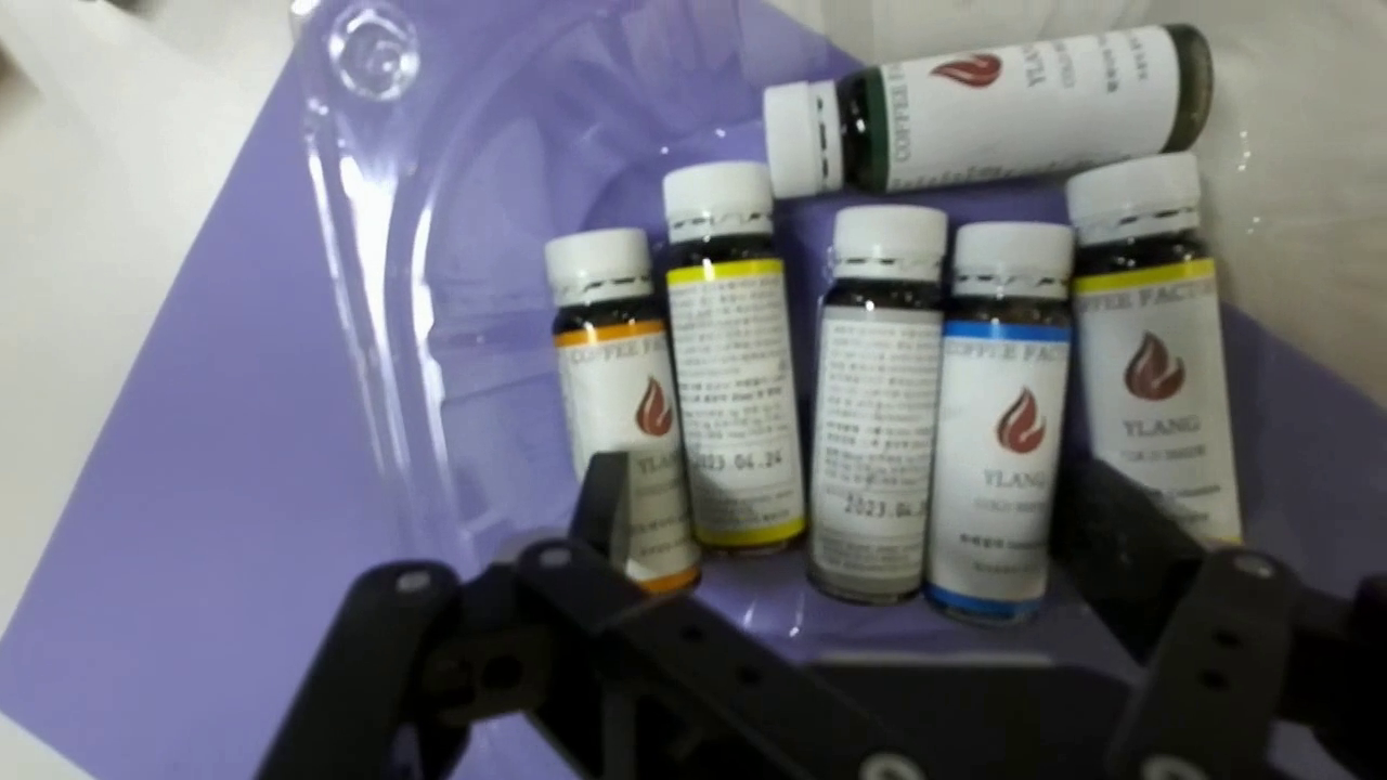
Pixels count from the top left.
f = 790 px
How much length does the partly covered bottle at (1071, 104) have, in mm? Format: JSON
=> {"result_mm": 80}
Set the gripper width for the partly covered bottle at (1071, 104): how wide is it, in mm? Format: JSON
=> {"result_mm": 24}
